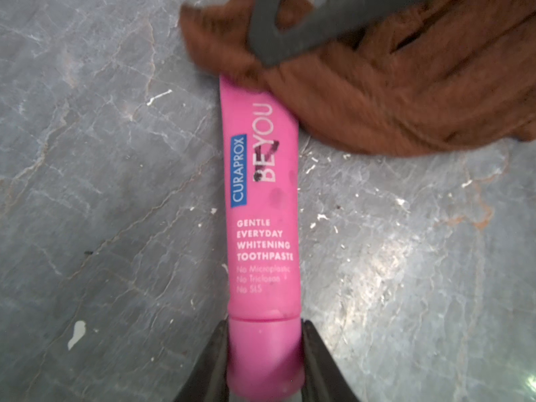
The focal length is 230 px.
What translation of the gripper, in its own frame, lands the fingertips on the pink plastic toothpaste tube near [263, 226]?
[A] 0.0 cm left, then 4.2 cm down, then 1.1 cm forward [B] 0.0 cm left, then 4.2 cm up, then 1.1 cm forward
[B]
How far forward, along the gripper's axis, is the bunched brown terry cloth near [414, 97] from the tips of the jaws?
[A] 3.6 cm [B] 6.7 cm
[B]
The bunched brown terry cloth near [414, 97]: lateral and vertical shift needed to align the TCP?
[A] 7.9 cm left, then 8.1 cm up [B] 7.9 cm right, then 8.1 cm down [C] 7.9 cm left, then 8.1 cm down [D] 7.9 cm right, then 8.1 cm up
[D]
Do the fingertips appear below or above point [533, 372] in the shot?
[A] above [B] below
[A]
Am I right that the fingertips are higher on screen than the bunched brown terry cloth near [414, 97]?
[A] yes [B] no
[B]
